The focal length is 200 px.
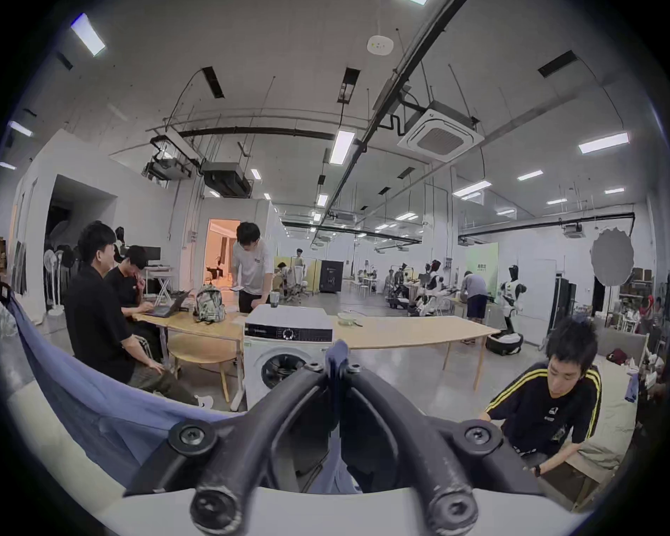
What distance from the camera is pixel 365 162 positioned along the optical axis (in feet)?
22.050

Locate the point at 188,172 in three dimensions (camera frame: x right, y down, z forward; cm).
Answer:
(-424.4, -275.7, 433.9)

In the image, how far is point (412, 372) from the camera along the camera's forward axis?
2273mm

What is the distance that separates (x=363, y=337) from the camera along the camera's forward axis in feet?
4.753

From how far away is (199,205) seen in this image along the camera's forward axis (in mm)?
5299

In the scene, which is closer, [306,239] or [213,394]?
[213,394]

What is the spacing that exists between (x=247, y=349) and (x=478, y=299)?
3.572 metres

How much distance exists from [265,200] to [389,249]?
5130 mm

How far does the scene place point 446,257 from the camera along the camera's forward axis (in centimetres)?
597.2

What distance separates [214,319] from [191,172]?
566.6 cm

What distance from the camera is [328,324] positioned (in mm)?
1360

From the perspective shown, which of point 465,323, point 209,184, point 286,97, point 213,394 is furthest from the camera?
point 209,184

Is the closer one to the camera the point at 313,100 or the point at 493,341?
the point at 493,341

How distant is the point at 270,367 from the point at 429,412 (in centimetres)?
149.3

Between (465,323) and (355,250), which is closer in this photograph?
(465,323)

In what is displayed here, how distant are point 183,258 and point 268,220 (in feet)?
9.623

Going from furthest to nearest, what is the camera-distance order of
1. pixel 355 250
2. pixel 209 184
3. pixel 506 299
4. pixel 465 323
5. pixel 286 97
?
1. pixel 355 250
2. pixel 209 184
3. pixel 286 97
4. pixel 506 299
5. pixel 465 323

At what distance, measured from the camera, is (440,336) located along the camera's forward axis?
4.954 feet

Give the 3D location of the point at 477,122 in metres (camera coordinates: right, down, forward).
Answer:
(3.669, -3.724, 3.359)

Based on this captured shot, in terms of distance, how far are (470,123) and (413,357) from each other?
3.611 m

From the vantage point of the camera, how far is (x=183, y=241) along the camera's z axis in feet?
15.490

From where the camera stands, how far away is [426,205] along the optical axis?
6371 mm

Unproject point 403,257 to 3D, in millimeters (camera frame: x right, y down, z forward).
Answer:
(2714, -421, 7701)
